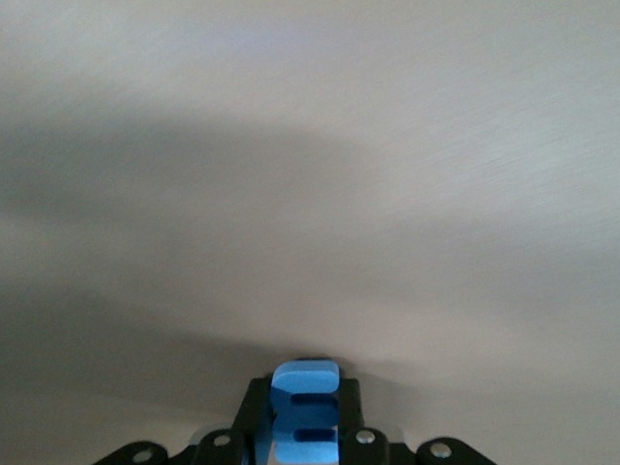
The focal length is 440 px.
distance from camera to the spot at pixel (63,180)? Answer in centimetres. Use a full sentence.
The depth of the spot at pixel (63,180) is 15 centimetres.
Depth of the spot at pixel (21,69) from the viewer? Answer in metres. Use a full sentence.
Relative to the camera, the spot at pixel (21,69) sits at a depth of 0.15 metres.
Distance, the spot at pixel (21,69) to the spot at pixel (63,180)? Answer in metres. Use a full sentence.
The spot at pixel (63,180) lies at a distance from the spot at pixel (21,69) of about 0.04 metres.
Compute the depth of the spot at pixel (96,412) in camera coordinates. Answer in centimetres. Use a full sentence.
Seen from the camera, the spot at pixel (96,412) lies at a depth of 17 centimetres.
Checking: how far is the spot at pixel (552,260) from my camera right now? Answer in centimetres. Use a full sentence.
The spot at pixel (552,260) is at a depth of 15 centimetres.
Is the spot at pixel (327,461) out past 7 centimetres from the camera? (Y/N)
Y
